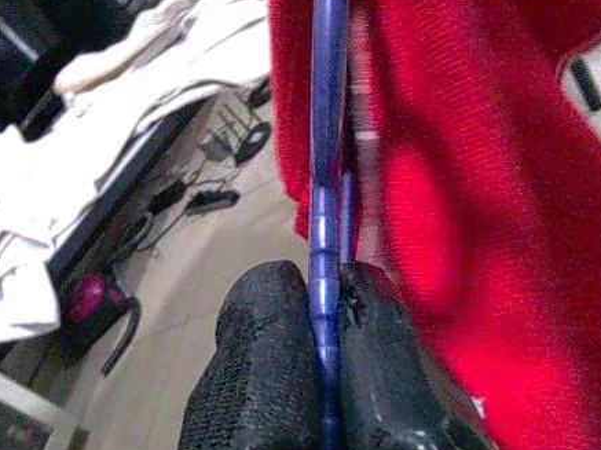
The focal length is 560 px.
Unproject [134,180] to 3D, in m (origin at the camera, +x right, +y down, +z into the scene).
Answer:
(-0.174, -0.046, 0.573)

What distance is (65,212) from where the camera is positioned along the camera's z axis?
54.3 centimetres

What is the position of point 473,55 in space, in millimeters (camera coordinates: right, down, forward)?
(30, -29, 99)

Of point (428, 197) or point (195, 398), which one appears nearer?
point (195, 398)

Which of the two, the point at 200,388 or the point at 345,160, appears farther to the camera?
the point at 345,160

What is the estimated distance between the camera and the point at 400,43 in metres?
0.11

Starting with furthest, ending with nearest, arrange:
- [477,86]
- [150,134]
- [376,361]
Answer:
1. [150,134]
2. [477,86]
3. [376,361]

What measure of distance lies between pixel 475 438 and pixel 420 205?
55 mm

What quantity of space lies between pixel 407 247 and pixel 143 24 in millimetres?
660

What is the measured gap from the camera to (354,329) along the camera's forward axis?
73 millimetres

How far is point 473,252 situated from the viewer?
106mm

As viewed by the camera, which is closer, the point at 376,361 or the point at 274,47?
the point at 376,361

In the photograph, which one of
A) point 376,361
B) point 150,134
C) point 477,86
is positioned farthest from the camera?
point 150,134

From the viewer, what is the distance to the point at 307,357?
6.9 centimetres

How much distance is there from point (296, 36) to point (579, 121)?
0.07 meters

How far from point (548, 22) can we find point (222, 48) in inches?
18.61

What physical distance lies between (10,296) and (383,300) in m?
0.49

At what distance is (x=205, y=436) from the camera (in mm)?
60

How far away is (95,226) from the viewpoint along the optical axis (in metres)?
0.54

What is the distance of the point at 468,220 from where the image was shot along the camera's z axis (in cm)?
10.6

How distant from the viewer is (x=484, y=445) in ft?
0.20

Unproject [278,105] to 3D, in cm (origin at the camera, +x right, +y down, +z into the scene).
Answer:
(-0.5, -2.7, 12.7)
